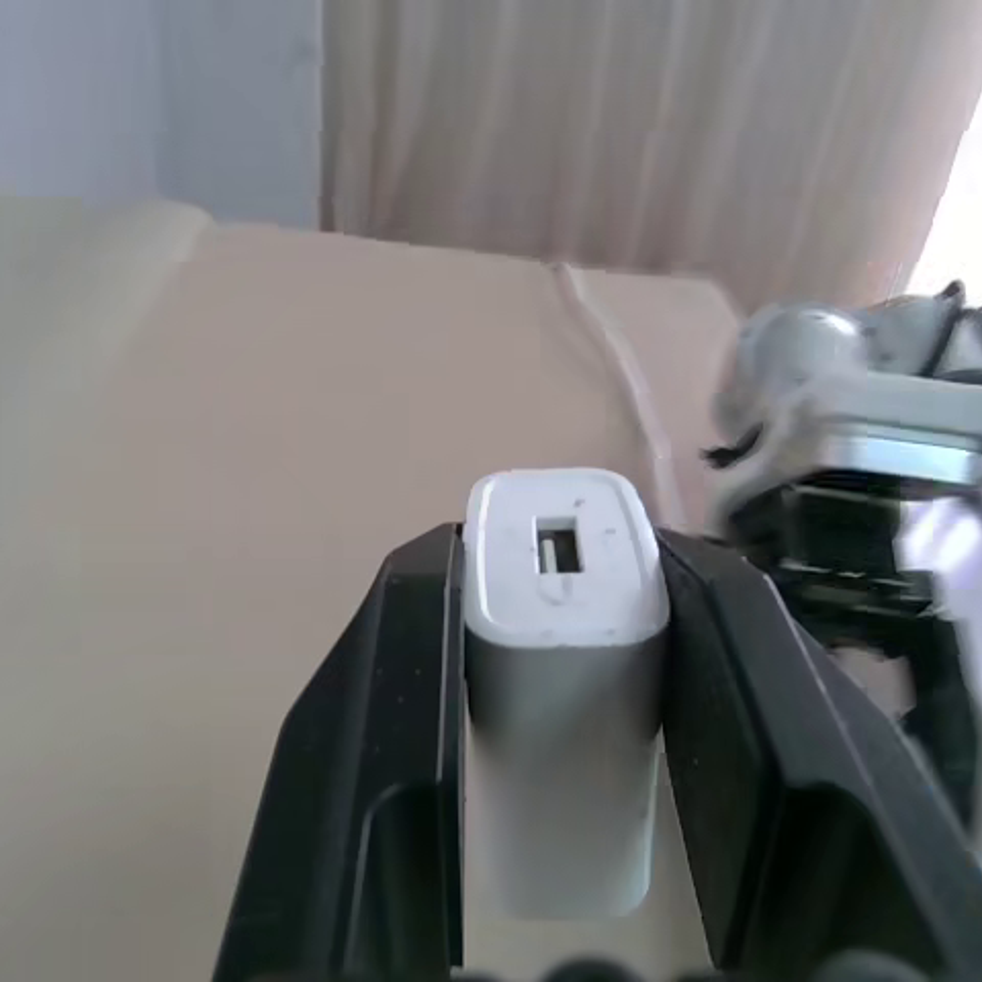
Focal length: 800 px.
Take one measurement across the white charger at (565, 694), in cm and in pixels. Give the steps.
Actual span ~ 5.7 cm
Endpoints: (565, 469), (565, 917)
Span in the image = 917 - 469 = 448 px
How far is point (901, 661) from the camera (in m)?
0.248
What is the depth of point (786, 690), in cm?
6.4
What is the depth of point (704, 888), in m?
0.071
